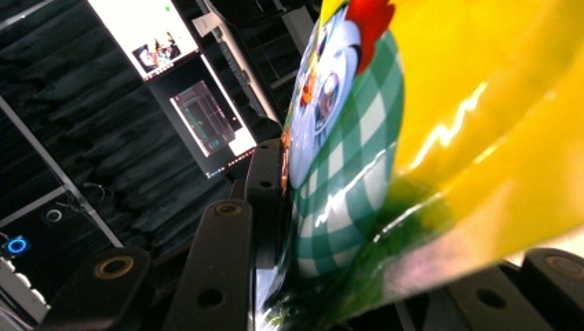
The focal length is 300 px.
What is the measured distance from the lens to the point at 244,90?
5.714 ft

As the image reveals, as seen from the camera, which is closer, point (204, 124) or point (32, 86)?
point (204, 124)

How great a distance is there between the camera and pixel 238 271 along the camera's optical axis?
0.061 metres

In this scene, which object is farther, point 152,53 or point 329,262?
point 152,53

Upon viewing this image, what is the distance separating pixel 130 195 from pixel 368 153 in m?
2.655

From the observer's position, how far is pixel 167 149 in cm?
231.5

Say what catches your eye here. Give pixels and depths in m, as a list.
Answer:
- bag [441,138]: 0.049 m

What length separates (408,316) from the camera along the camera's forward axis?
0.210 ft

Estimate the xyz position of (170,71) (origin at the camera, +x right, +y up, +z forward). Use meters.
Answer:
(-0.687, 0.535, 1.681)

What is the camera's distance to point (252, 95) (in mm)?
1605

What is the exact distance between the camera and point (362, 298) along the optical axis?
2.44 inches

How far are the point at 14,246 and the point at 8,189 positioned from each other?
17.35 inches

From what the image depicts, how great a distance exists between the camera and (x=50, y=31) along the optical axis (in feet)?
6.569

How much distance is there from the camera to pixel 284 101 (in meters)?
1.941

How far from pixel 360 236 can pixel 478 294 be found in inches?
0.96

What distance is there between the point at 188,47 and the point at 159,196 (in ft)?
4.207

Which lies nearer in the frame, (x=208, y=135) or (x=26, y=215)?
(x=208, y=135)

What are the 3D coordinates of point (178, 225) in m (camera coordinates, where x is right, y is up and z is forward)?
(-0.951, -0.497, 2.498)
